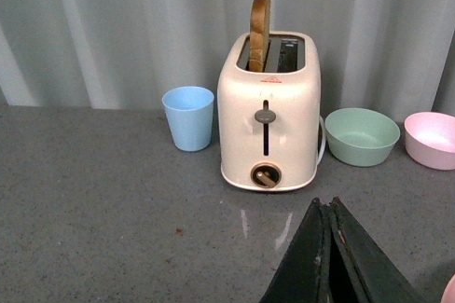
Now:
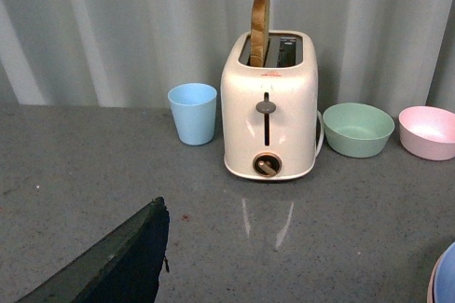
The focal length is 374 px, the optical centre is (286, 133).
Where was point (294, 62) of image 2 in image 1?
[295, 67]
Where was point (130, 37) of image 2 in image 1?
[123, 37]
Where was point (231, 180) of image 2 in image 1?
[228, 190]
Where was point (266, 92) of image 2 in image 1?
[265, 100]
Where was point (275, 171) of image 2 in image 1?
[274, 182]
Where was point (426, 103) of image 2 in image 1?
[432, 107]
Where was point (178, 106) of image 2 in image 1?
[173, 111]
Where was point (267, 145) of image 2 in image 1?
[266, 155]
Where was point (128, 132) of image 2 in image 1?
[121, 137]
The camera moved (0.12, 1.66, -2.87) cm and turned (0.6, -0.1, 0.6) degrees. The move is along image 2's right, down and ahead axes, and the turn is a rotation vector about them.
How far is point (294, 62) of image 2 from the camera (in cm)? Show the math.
Match in image 1: (295, 67)
Lens distortion: small
With the camera's turn undone = (295, 67) rotated by (-0.6, 0.1, -0.6) degrees = (295, 71)
Disparity in y = 71 - 62 = 9 px, too small to triangulate
Depth by eye ~ 52.7 cm
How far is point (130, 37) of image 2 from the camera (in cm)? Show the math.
Match in image 1: (123, 37)
Lens distortion: small
With the camera's turn undone = (123, 37) rotated by (-0.6, 0.1, -0.6) degrees = (123, 43)
Disparity in x = 123 - 130 = -7 px, too small to triangulate
Depth by eye ~ 67.5 cm
